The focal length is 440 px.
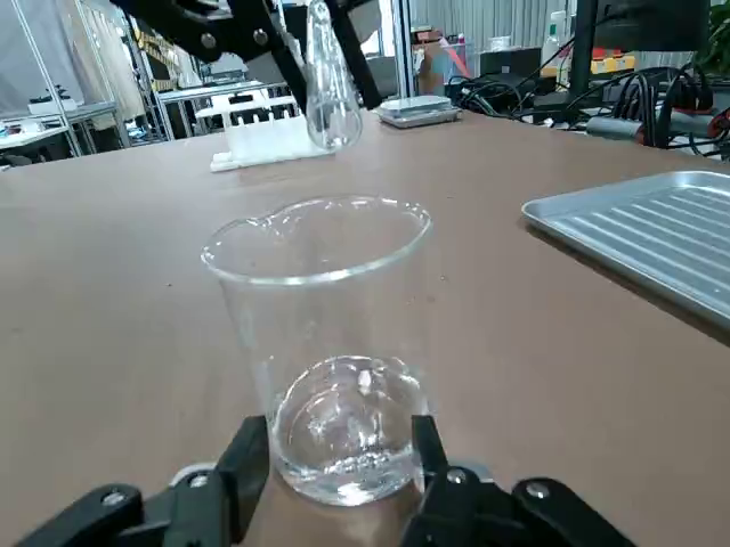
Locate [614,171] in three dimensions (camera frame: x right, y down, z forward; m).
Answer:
(0.275, -0.116, 0.487)

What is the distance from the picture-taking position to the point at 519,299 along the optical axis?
0.911 feet

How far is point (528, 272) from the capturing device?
1.004 feet

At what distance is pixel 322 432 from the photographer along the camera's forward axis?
16.1 cm

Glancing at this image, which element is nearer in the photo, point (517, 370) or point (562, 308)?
point (517, 370)

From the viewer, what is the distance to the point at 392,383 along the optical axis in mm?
167

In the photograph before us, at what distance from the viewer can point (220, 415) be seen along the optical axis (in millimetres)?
218

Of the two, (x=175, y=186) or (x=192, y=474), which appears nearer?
(x=192, y=474)

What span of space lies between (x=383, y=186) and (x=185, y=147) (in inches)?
29.69

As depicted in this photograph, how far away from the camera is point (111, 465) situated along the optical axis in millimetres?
197

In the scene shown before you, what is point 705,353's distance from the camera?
213mm

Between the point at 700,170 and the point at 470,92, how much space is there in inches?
26.44

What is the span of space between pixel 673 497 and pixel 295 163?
0.699 m

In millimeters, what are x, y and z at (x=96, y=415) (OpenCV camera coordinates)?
(-141, 73, 229)

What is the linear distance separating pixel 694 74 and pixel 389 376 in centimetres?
69.4

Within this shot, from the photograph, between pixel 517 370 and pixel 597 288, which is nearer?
pixel 517 370

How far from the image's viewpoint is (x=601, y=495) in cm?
15.6
